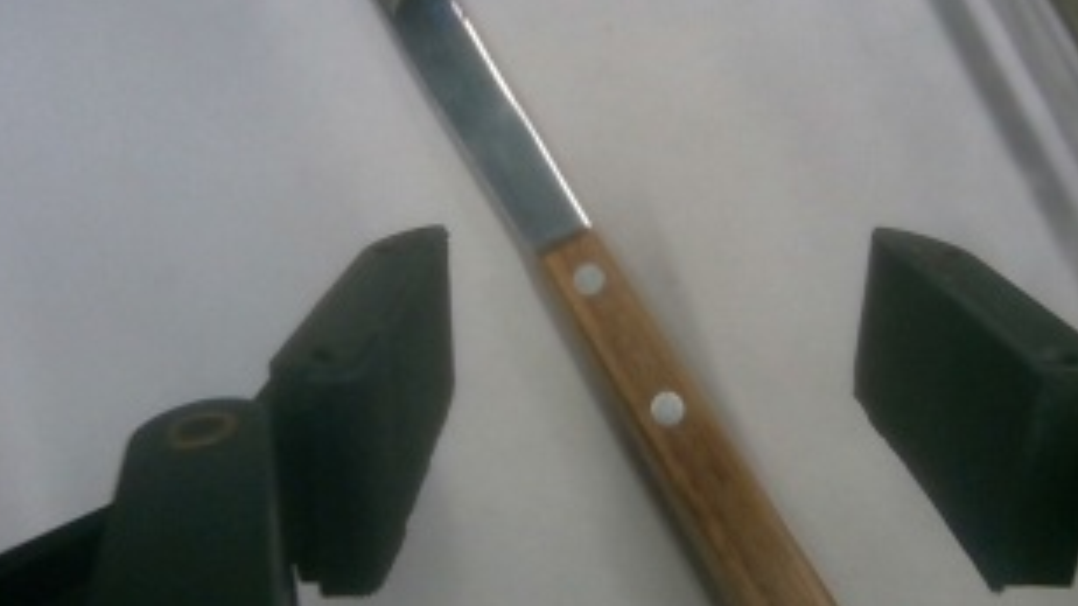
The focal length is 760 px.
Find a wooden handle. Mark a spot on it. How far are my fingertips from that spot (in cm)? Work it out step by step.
Where the fingertips would meet: pixel (646, 286), depth ~ 11.2 cm
Wooden handle: pixel (775, 600), depth ~ 13.3 cm
Ahead = object depth - fingertip depth = 13.3 - 11.2 = 2.1 cm
Right of the fingertips ~ 2.4 cm
Down from the fingertips ~ 5.7 cm
Straight-line distance = sqrt(ahead**2 + right**2 + down**2) = sqrt(2.1**2 + 2.4**2 + 5.7**2) = 6.5 cm
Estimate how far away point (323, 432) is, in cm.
6.8
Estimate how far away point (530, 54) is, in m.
0.165
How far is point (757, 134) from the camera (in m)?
0.163
